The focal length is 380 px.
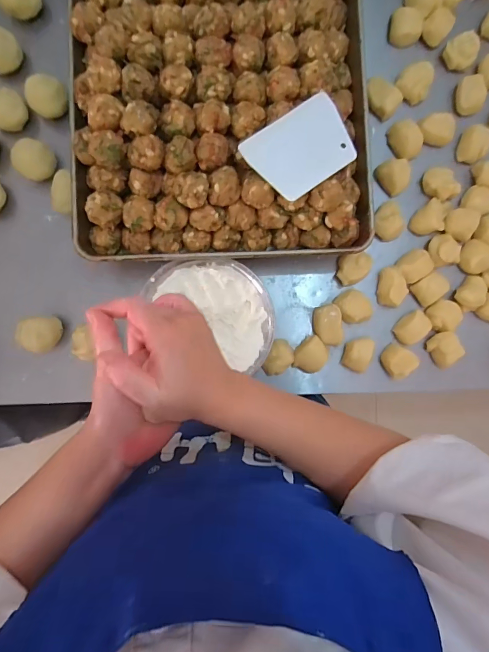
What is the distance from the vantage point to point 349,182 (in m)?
0.515

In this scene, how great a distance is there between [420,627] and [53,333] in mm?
525

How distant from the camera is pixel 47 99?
0.534m

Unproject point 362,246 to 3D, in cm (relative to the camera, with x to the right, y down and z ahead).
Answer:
(15.9, -10.7, 50.8)

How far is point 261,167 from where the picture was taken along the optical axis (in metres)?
0.463

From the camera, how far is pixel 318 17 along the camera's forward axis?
0.484m

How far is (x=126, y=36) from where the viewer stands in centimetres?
47.6

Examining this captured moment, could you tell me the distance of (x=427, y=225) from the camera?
56.3 cm

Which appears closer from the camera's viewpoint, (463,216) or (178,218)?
(178,218)

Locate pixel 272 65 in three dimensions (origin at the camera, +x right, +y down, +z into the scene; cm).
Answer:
(3.6, -33.8, 48.9)

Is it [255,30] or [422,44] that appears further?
[422,44]

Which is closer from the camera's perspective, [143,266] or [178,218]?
[178,218]

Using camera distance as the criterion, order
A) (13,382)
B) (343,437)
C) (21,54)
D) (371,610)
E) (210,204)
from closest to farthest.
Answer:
1. (371,610)
2. (343,437)
3. (210,204)
4. (21,54)
5. (13,382)

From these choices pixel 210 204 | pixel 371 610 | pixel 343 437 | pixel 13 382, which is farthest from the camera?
pixel 13 382

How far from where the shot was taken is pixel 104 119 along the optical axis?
45.8 cm

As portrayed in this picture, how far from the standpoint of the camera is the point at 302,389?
2.229 ft

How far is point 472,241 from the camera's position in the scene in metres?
0.574

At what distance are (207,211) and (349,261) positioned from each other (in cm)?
22.1

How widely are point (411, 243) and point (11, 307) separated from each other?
652 mm

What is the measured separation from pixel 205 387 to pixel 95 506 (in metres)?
0.131

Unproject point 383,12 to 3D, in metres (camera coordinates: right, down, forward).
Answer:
(0.211, -0.478, 0.574)

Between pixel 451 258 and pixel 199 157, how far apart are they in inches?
15.47

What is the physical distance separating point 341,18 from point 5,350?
2.372 ft
